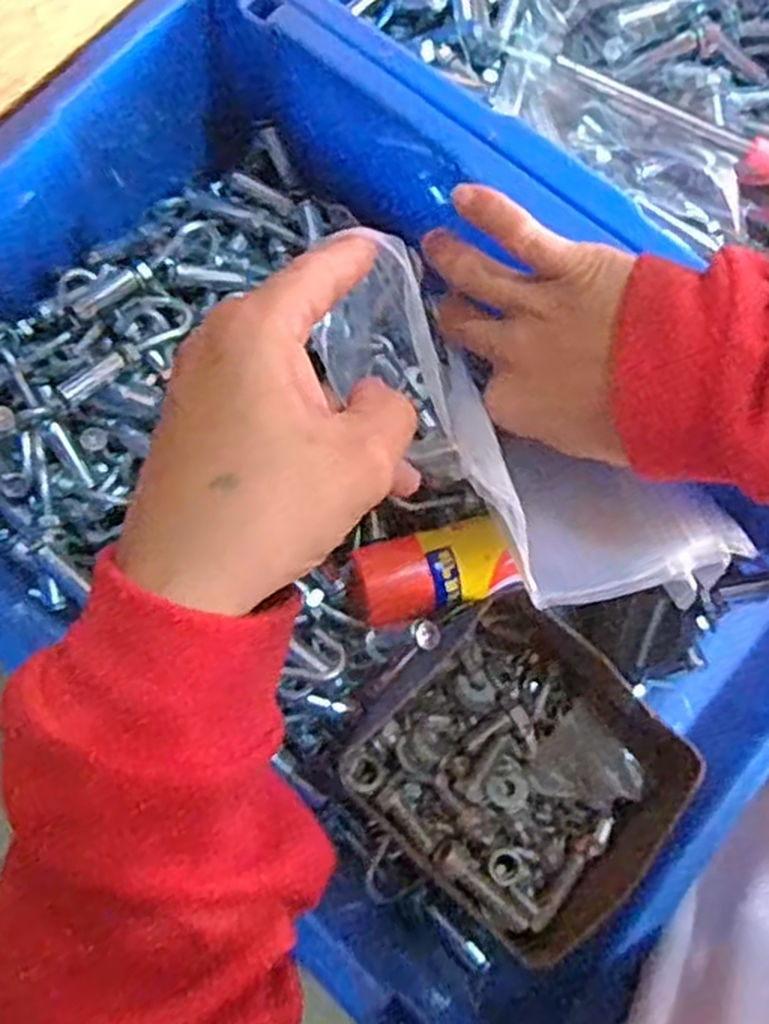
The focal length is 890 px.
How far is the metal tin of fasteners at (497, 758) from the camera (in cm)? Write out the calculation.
Endpoints: (395, 668), (634, 892)
Physical size ~ 14.7 cm
Size in pixels = sqrt((634 - 395)**2 + (892 - 668)**2) = 328 px
Distance from the camera = focal length * physical size / size in pixels = 890 * 14.7 / 328 = 39.9 cm
